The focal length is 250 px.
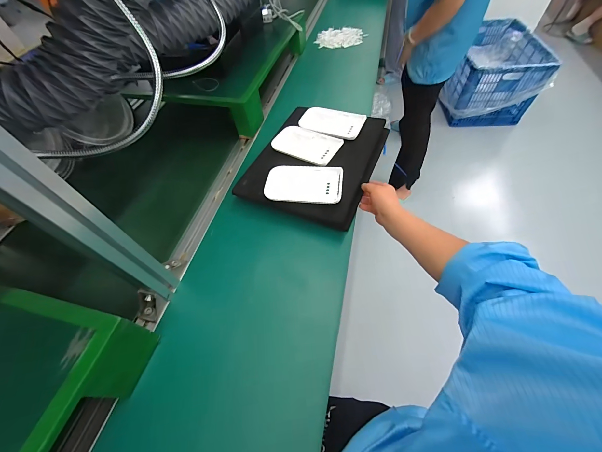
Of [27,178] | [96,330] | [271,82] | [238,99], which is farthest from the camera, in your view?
[271,82]

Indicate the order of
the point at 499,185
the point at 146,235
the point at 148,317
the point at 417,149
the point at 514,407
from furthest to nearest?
1. the point at 499,185
2. the point at 417,149
3. the point at 146,235
4. the point at 148,317
5. the point at 514,407

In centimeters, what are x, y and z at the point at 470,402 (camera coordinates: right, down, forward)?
(15.4, 16.1, 23.2)

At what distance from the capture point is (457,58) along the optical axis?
3.277 feet

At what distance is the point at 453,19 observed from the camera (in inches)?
34.61

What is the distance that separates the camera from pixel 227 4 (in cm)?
55.5

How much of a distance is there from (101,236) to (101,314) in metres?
0.108

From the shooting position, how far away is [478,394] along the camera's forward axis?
9.06 inches

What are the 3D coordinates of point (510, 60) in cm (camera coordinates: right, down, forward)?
(145.6, -115.0, 177.3)

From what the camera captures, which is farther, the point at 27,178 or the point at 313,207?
the point at 313,207

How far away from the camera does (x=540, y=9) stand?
5.680 feet

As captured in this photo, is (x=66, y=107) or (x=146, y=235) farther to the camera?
(x=146, y=235)

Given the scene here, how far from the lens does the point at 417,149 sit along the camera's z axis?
125.6cm

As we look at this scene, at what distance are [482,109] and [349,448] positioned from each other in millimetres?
2016

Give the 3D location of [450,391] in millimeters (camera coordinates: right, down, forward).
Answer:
(146, 161, 247)

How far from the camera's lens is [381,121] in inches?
25.39

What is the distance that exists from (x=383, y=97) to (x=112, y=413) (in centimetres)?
118.3

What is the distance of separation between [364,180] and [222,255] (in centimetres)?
34.3

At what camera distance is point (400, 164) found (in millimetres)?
1340

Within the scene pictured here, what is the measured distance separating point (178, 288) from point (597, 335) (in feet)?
1.752

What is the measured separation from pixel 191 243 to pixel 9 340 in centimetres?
33.0

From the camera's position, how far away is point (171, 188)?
23.79 inches

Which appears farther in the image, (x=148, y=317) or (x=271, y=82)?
(x=271, y=82)
